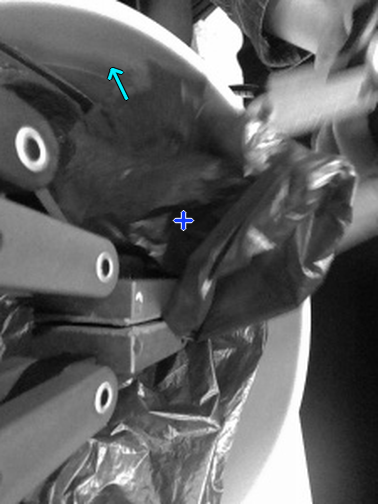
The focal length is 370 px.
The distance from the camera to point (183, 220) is 10.8 cm.
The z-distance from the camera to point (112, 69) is 16.2 cm.
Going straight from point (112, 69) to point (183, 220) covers 9.3 cm.
